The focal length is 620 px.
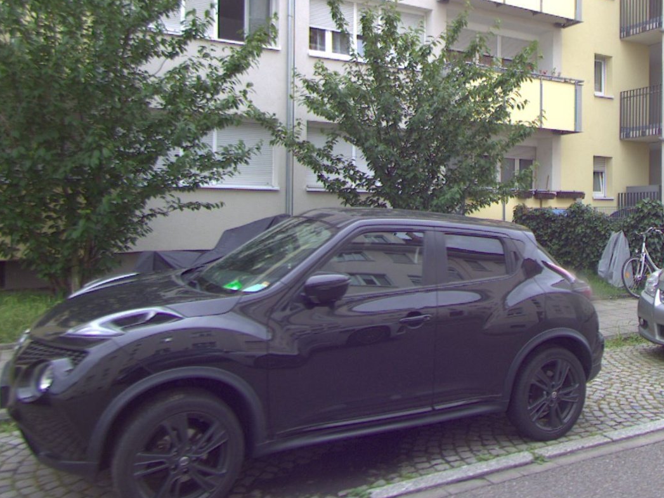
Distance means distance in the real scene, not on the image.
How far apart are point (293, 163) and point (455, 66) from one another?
4.41 meters

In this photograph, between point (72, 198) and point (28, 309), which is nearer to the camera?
point (28, 309)

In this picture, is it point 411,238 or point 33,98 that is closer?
point 411,238

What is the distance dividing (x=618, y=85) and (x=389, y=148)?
9.18 m

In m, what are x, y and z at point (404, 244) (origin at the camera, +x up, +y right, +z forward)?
(0.03, 0.49, 4.20)

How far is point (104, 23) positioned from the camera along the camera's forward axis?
7.38 meters

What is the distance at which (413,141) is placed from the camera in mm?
10327

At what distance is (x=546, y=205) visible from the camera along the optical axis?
500 inches

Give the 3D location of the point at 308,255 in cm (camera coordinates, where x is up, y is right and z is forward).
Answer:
(-3, -13, 377)

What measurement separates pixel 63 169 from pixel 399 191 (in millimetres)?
5033

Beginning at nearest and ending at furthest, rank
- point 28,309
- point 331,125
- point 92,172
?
point 28,309, point 92,172, point 331,125

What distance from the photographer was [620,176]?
1704cm

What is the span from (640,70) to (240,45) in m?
13.5

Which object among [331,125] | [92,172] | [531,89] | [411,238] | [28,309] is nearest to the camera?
[411,238]

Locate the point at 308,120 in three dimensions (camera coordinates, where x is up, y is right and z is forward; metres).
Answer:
(2.68, -0.48, 13.52)

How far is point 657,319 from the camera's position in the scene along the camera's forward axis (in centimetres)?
631

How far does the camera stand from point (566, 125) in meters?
16.0

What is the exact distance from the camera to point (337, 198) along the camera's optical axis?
13.6m

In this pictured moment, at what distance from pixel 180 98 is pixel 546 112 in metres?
9.80

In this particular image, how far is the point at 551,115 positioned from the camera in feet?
48.6

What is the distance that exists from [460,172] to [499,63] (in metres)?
2.62

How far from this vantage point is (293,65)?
1297 cm

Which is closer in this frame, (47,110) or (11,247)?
(47,110)
